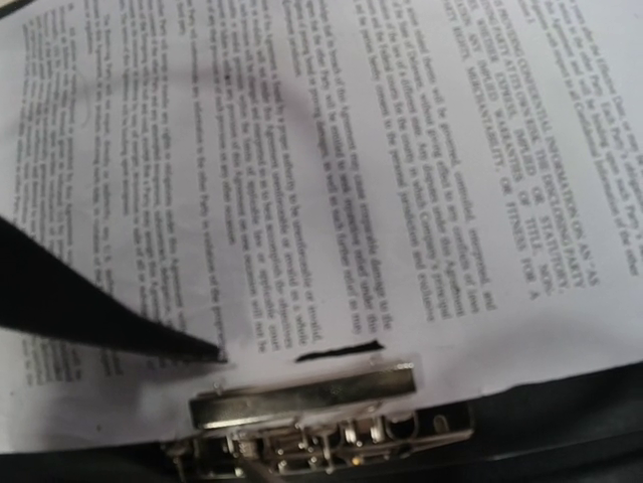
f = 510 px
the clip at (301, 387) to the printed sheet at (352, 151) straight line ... 7.8 cm
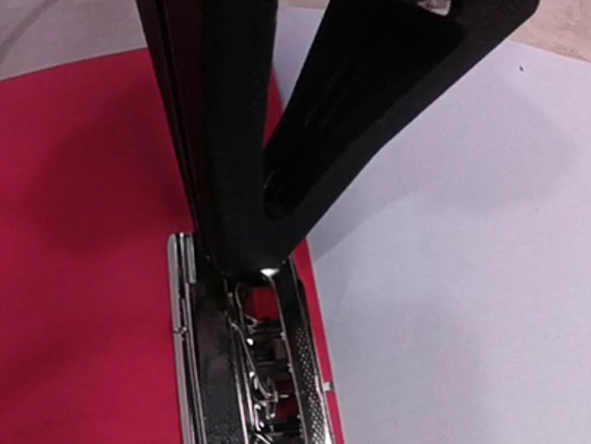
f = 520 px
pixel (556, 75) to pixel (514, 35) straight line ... 2.2 cm
